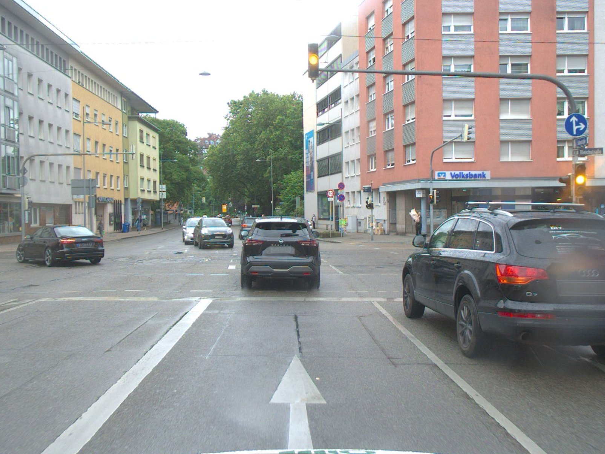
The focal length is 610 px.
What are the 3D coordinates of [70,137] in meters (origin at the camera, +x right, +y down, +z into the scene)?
(-20.01, -7.32, 52.49)

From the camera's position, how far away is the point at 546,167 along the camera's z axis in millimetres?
41942

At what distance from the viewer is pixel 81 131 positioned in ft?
183

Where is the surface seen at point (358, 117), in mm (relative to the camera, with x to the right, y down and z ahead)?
(5004, -9357, 54638)

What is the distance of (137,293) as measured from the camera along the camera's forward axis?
13.0 meters

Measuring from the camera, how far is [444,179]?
41520 millimetres

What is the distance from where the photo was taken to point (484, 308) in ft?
22.7

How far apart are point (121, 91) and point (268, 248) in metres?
61.4

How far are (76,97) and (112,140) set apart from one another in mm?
11237

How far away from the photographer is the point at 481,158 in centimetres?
4179

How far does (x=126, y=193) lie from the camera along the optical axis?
7135 centimetres

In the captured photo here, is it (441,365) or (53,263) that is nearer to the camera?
(441,365)

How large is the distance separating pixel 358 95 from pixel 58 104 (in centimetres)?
2586

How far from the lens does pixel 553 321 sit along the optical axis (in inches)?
218

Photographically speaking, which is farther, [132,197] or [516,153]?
[132,197]

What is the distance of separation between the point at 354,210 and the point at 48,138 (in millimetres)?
26776

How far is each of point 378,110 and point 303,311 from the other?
39.9 metres

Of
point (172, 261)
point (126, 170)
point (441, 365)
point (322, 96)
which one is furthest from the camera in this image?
point (126, 170)

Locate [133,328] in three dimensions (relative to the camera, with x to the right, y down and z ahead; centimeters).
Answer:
(-247, 141, 889)

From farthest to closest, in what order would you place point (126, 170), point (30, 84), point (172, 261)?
point (126, 170), point (30, 84), point (172, 261)

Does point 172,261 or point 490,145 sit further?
point 490,145

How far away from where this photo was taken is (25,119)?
43.3m

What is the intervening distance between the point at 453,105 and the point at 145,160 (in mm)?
46572
